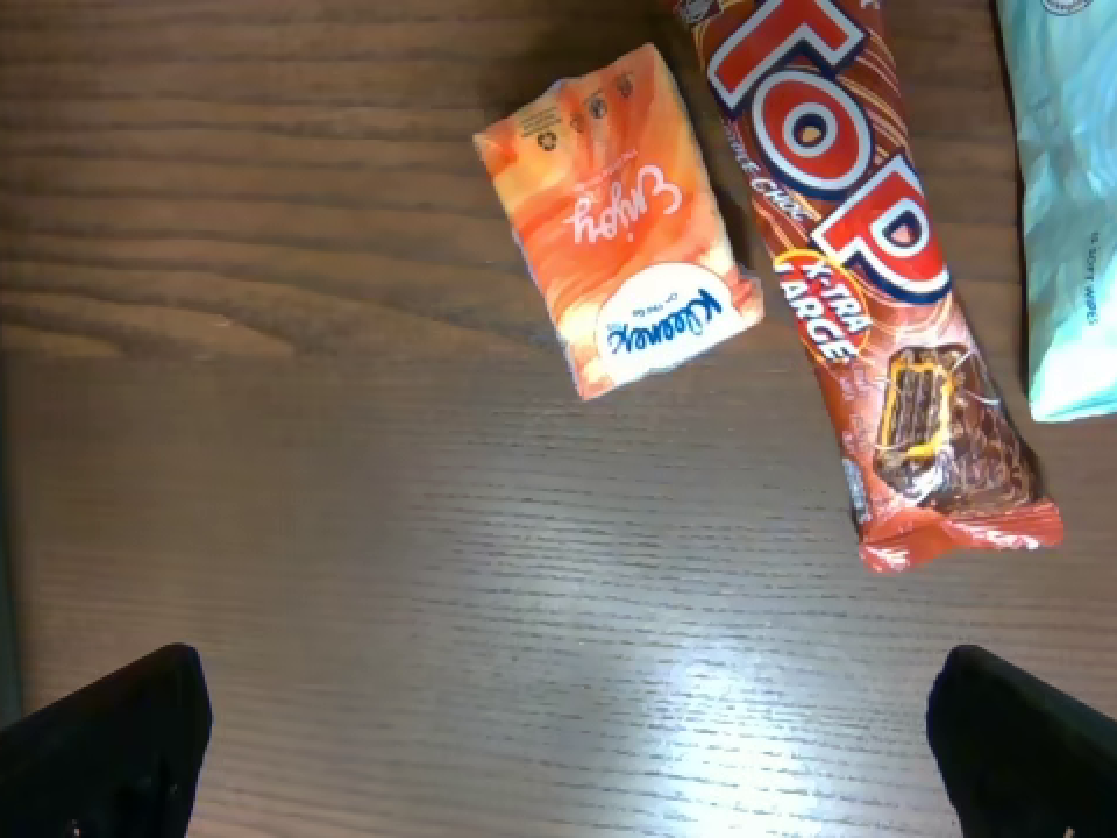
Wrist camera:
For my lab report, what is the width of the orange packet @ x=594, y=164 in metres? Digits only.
0.048
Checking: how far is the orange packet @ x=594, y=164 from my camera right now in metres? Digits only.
0.183
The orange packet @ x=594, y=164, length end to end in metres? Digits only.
0.074
